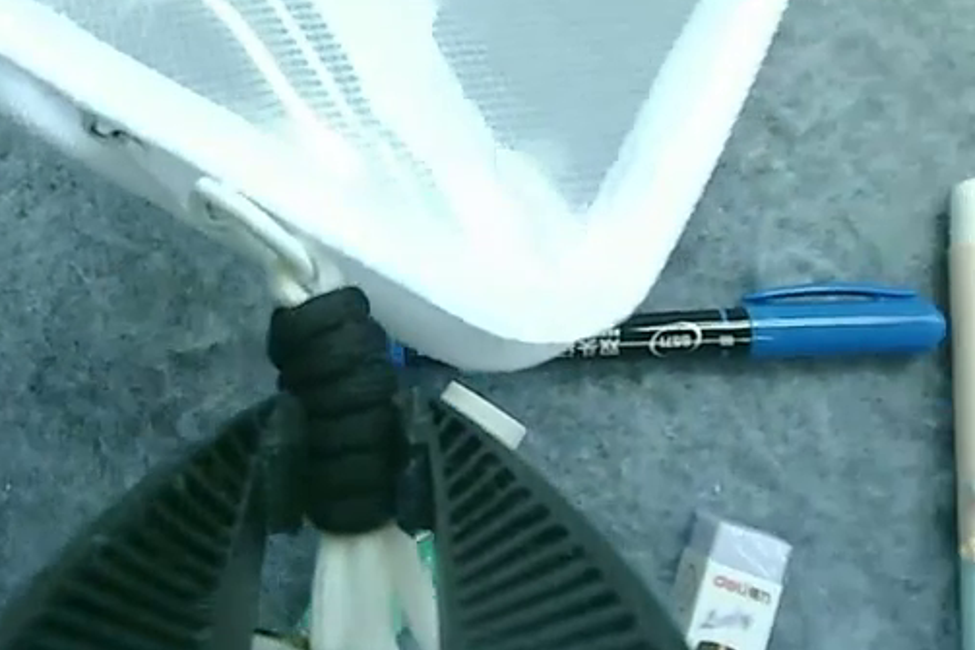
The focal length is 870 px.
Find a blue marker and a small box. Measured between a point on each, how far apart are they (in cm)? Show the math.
Blue marker: pixel (758, 326), depth ≈ 19.0 cm
Small box: pixel (723, 600), depth ≈ 17.6 cm
Difference in the image plane ≈ 5.5 cm
Depth difference = 19.0 − 17.6 = 1.4 cm
Straight-line distance = √(difference in the image plane² + depth difference²) = √(5.5² + 1.4²) = 5.7 cm
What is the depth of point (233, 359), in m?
0.210
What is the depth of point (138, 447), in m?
0.208
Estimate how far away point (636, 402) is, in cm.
19.9
